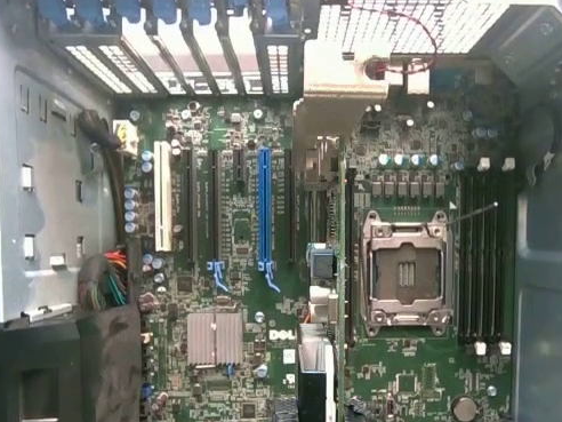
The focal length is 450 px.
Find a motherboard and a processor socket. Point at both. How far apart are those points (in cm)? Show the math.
Motherboard: at (402, 244), depth ≈ 36.8 cm
Processor socket: at (407, 291), depth ≈ 37.0 cm
Difference in the image plane ≈ 3.9 cm
Depth difference = 37.0 − 36.8 = 0.2 cm
Total distance = √(difference in the image plane² + depth difference²) = √(3.9² + 0.2²) = 3.9 cm
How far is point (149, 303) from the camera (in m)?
0.365
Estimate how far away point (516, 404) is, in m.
0.371
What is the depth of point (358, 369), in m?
0.376
